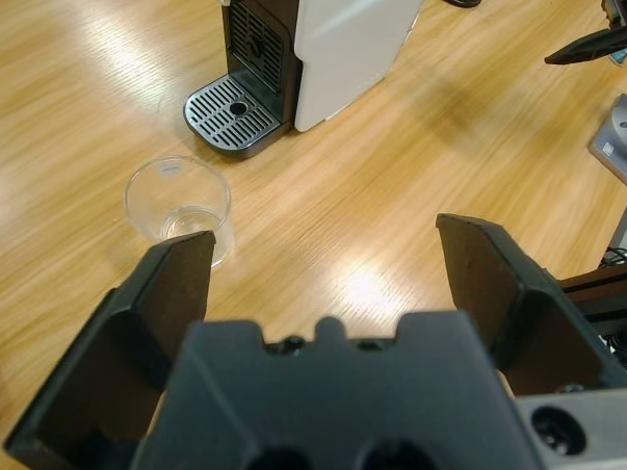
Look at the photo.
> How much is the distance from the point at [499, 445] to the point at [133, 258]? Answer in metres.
The distance from the point at [499, 445] to the point at [133, 258] is 0.309 metres.
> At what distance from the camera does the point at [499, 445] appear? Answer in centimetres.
In this image, the depth of the point at [499, 445] is roughly 3.7 centimetres.
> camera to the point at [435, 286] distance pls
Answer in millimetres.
From the viewpoint of this photo, the point at [435, 286] is 329 millimetres away.
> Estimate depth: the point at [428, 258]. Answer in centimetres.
The point at [428, 258] lies at roughly 34.1 centimetres from the camera.
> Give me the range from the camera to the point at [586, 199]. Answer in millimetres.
The distance between the lens and the point at [586, 199] is 425 millimetres.
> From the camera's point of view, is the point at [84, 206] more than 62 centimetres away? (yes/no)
no
